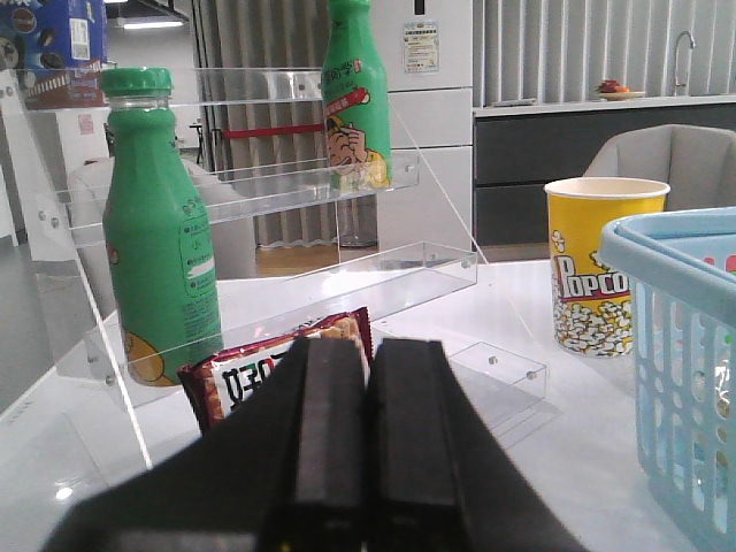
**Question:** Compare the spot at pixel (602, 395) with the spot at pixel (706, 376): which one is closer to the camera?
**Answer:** the spot at pixel (706, 376)

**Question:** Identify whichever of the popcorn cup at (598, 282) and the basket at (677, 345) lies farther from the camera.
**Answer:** the popcorn cup

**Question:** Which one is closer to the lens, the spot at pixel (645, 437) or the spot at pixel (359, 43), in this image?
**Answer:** the spot at pixel (645, 437)

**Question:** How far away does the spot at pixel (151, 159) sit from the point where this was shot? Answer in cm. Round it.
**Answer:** about 35 cm

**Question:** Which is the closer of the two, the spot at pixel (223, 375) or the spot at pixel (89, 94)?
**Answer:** the spot at pixel (223, 375)

